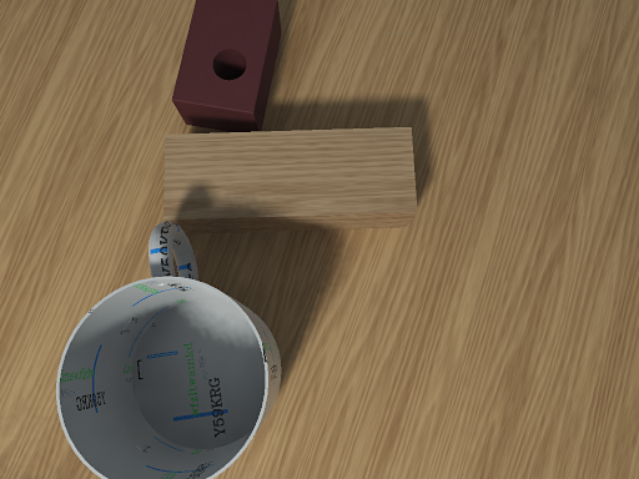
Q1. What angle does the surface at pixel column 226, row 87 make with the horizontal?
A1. approx. 0°

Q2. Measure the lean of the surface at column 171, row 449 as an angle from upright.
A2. approx. 1°

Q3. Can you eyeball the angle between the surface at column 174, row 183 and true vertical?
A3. approx. 90°

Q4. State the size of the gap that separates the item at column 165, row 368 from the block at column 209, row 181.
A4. approx. 6 mm

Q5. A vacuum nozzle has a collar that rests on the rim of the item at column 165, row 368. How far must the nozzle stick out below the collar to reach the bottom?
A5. approx. 83 mm

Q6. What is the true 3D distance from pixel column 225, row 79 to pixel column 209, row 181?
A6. approx. 79 mm

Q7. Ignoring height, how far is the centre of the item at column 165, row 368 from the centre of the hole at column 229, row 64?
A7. approx. 165 mm

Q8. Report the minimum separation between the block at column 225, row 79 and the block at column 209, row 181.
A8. approx. 11 mm

